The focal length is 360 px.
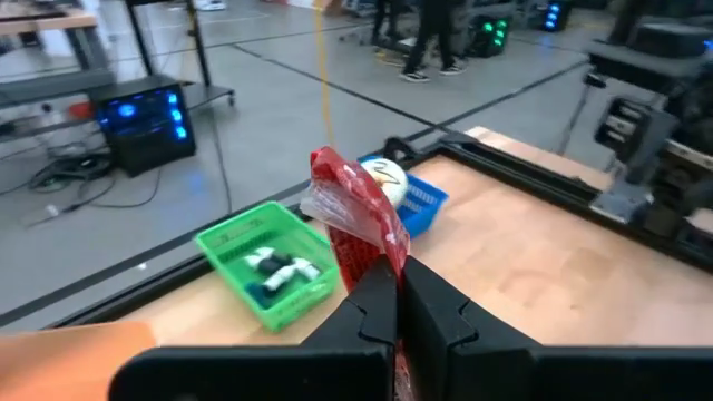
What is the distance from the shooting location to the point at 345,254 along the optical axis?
0.369 feet

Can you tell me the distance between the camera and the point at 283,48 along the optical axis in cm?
459.1

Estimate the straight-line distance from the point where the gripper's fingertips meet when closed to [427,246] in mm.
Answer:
410

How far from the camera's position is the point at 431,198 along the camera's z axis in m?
0.52

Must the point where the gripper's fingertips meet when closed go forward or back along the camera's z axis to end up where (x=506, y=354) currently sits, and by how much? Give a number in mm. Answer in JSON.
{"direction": "back", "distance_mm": 68}

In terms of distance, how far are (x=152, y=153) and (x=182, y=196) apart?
0.45m

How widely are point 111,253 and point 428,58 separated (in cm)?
371.1

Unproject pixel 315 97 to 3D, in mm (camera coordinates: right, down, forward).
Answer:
(-394, -963, 3252)

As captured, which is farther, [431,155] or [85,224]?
[85,224]

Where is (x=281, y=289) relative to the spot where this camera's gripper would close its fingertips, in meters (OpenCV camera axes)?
(-0.101, 0.079, 0.308)

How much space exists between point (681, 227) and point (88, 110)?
8.710 ft

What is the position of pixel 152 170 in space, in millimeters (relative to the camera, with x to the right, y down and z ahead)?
(-1252, -201, 2164)

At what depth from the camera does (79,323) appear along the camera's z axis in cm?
36.7

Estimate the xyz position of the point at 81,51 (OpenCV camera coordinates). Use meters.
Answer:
(-1.624, -0.893, 2.088)

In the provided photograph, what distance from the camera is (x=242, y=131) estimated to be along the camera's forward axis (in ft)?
8.64

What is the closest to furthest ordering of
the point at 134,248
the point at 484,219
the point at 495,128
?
the point at 484,219 < the point at 134,248 < the point at 495,128

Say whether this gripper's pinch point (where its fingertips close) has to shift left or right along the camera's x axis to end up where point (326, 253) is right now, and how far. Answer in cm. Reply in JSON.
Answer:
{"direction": "left", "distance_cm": 4.8}

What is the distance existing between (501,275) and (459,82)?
3.55 metres

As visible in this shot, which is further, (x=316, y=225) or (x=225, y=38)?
(x=225, y=38)

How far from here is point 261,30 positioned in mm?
4966

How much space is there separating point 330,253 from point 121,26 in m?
3.92

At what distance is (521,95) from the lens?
11.229ft

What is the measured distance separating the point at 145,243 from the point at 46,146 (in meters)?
1.32

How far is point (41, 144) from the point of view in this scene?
2.31 metres

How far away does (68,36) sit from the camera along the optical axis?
2.02 m

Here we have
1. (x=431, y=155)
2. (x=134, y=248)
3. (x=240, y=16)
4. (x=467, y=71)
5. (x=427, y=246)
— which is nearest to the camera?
(x=427, y=246)
